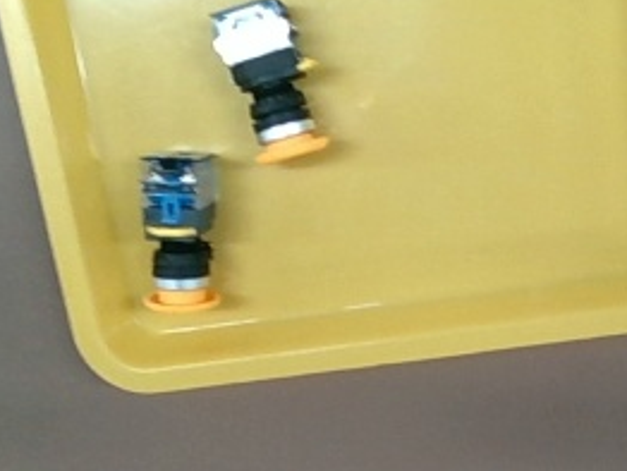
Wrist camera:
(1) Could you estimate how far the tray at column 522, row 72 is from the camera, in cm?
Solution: roughly 46.6 centimetres
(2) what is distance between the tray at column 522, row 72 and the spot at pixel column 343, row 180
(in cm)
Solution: roughly 10.7 centimetres
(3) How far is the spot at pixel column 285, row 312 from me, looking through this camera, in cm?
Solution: roughly 50.7 centimetres
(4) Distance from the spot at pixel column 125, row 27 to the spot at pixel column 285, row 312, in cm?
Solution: roughly 16.9 centimetres
